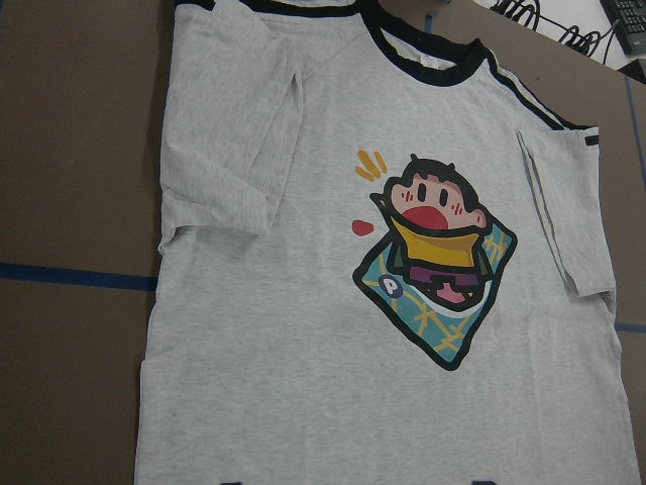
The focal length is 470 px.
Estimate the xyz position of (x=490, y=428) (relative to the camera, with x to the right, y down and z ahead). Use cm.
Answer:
(15.6, 17.2, 44.0)

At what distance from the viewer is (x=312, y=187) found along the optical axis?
0.42 metres

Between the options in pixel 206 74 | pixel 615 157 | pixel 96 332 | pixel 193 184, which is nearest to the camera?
pixel 96 332

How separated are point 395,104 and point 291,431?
0.33m

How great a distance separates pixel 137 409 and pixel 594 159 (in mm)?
590

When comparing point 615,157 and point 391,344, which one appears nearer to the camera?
point 391,344

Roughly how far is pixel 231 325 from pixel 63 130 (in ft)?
0.61

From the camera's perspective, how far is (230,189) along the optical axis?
0.36 metres

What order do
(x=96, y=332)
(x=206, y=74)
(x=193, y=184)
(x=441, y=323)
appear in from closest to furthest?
(x=96, y=332) < (x=193, y=184) < (x=206, y=74) < (x=441, y=323)

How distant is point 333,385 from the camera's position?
378mm

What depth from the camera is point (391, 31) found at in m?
0.51

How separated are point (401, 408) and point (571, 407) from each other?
0.728ft

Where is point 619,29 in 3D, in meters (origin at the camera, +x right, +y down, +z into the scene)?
(0.613, -0.447, 0.967)

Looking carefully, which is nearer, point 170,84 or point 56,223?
point 56,223

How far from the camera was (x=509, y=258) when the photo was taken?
50.9 cm

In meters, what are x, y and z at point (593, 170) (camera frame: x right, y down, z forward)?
(0.343, -0.096, 0.598)

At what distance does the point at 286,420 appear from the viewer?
353mm

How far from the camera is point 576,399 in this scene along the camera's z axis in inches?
19.86

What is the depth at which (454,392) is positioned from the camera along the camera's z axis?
1.416 feet

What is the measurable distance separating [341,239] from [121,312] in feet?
0.62

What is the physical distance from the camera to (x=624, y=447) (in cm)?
52.2

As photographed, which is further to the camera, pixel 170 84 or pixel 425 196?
pixel 425 196

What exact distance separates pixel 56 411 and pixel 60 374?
0.02 metres
